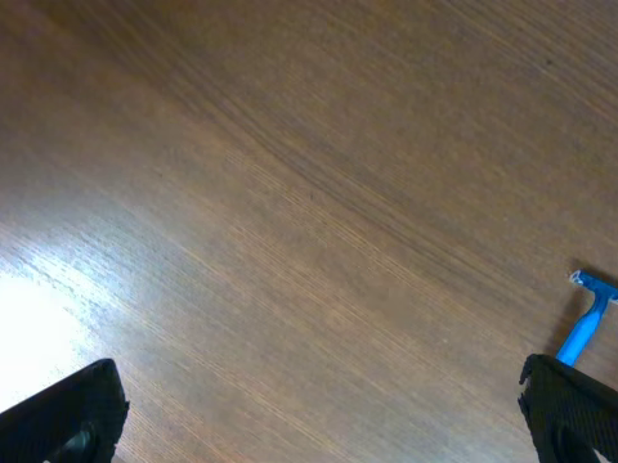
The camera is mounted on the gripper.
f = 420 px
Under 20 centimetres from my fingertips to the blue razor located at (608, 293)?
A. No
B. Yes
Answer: A.
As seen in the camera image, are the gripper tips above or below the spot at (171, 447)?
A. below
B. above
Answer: B.
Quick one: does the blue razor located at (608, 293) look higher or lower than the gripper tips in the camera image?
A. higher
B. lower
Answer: A.
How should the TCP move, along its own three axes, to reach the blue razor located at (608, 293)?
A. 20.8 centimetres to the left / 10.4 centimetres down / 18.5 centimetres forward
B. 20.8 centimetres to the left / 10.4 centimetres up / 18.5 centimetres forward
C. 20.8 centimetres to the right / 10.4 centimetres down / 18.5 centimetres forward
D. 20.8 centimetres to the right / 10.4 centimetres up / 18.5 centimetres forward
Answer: C.
